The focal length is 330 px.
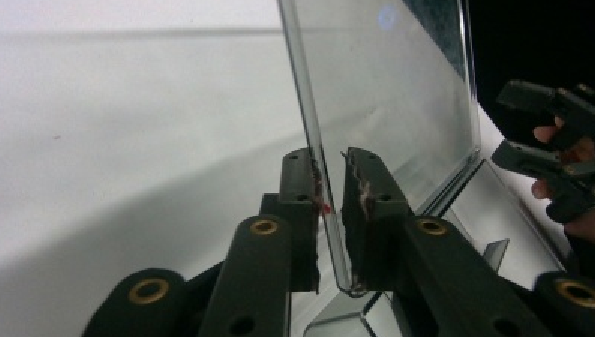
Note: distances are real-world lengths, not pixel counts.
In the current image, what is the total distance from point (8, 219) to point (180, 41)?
121mm

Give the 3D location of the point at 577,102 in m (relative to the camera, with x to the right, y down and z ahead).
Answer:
(0.235, -0.055, 0.270)

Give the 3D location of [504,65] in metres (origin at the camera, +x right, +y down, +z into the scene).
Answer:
(0.293, -0.147, 0.456)

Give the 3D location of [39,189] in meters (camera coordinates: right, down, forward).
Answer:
(-0.091, 0.007, 0.114)

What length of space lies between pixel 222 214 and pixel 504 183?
1.082 ft

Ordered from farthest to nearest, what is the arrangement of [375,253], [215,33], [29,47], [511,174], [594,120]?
[511,174] > [594,120] > [215,33] > [29,47] > [375,253]

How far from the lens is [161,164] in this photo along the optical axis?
14.3 cm

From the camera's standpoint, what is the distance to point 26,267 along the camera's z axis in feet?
0.335

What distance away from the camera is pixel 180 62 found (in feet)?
0.577

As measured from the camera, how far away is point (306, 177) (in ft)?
0.292

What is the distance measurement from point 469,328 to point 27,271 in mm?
123

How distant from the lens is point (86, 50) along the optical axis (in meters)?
0.148

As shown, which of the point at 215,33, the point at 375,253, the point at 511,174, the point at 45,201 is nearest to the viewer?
the point at 375,253

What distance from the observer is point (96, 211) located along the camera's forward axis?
0.120 m

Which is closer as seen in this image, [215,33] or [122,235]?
[122,235]

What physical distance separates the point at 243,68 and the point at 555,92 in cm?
27.0

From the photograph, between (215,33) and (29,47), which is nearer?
(29,47)

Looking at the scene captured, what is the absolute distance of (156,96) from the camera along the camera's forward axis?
0.157 m

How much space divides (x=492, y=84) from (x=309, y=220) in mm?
498

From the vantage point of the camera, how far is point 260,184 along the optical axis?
167 mm

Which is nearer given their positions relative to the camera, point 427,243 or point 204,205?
point 427,243

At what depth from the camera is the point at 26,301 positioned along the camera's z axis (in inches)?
3.89

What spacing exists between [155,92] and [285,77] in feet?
0.300
